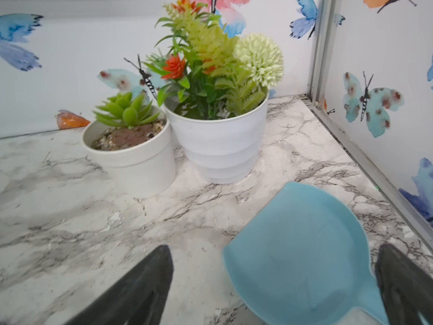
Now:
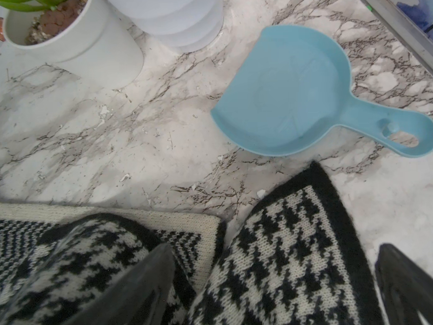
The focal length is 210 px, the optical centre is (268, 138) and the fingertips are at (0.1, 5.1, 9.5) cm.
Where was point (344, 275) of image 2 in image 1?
out of view
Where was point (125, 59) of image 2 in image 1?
[160, 176]
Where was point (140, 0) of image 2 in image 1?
[200, 142]
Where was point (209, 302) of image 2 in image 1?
out of view
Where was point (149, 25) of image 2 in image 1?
[196, 158]
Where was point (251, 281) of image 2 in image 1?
out of view
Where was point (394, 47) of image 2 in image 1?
[405, 231]
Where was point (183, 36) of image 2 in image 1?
[219, 172]
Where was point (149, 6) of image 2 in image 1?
[204, 147]
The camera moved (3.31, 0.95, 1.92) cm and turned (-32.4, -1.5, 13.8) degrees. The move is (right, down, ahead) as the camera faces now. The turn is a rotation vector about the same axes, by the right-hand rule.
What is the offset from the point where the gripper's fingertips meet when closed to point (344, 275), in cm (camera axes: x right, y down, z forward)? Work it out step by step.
Same point in image 1: out of view, so can't triangulate
Depth by eye ≈ 17.9 cm
Right of the camera ≈ 6.4 cm
Down from the camera ≈ 10.9 cm
Offset = (right, down, depth) - fingertips = (6.4, 10.9, 17.9) - (0.1, 5.1, 9.5) = (6.3, 5.8, 8.4) cm
Between the fingers? no
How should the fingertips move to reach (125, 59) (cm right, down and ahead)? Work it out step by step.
Same point in image 1: (160, 176)
Lens distortion: small
With the camera's turn undone = (160, 176) rotated by (32.4, 1.5, -13.8) degrees = (162, 80)
Disparity in x = 162 - 125 = 37 px
Pixels from centre = 162 - 268 = -106 px
Depth = (focal length · move right - pixels from centre · move ahead) / disparity = (210 · 3.31 - (-106) · 1.92) / 37 = (695.1 - (-203.52)) / 37 = 898.62 / 37 = 24.3 cm
Right of the camera ≈ -16.7 cm
Down from the camera ≈ -8.5 cm
Offset = (right, down, depth) - fingertips = (-16.7, -8.5, 24.3) - (0.1, 5.1, 9.5) = (-16.8, -13.6, 14.8) cm
Between the fingers? no
